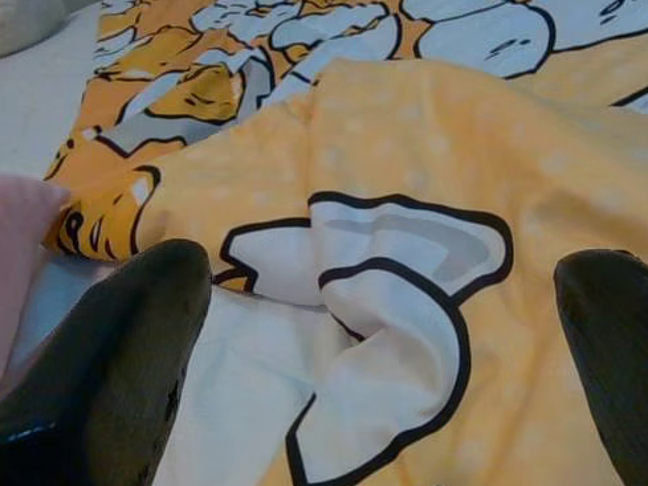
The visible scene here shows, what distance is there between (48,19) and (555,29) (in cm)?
96.5

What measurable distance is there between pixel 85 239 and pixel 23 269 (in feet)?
0.179

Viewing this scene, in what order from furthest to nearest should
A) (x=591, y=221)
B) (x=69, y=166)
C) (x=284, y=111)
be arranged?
(x=69, y=166) → (x=284, y=111) → (x=591, y=221)

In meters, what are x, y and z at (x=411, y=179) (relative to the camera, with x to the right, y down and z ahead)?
(0.045, -0.033, 0.276)

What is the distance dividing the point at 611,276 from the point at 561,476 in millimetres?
124

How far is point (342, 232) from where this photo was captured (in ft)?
0.904

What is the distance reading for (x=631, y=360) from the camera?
0.076 metres

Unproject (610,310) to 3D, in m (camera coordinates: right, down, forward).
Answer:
(0.044, 0.010, 0.082)

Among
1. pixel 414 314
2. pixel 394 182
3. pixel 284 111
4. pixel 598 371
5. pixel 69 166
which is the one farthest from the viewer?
pixel 69 166

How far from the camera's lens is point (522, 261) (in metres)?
0.228

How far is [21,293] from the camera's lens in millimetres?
342

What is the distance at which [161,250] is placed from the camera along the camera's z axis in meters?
0.096

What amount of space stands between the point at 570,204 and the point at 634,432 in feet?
0.509

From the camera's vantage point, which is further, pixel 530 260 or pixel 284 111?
pixel 284 111

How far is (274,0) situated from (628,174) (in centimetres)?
67.3

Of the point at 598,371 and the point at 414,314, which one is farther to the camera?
the point at 414,314

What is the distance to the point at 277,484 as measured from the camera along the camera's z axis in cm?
22.9

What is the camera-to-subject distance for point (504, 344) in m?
0.219

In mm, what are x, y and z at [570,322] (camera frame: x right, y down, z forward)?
(45, 14, 97)

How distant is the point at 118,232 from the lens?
37.4 cm

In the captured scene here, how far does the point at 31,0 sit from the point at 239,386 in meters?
1.024

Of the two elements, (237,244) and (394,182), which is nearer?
(394,182)

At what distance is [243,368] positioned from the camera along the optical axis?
0.283 meters
